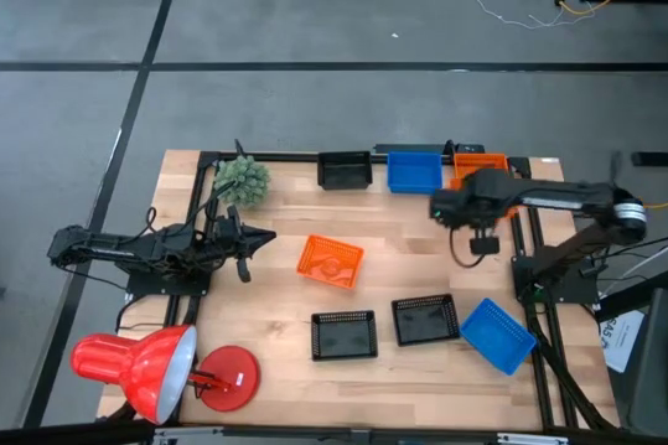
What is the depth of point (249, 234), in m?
0.903
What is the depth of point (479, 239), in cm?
85.4
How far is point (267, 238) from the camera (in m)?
0.904
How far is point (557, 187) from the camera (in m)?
0.672
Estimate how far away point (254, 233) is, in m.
0.902
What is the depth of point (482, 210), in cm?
70.2
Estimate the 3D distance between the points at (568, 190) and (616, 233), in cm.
11.2
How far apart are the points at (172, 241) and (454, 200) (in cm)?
56.3
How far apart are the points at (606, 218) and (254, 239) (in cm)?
69.2
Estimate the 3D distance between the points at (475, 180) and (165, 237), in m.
0.612
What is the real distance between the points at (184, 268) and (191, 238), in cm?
16.2
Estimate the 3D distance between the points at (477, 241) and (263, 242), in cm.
47.9
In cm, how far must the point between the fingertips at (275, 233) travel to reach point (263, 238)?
3.3
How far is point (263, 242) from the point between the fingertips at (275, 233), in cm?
3.5
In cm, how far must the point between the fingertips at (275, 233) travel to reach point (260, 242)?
4.0
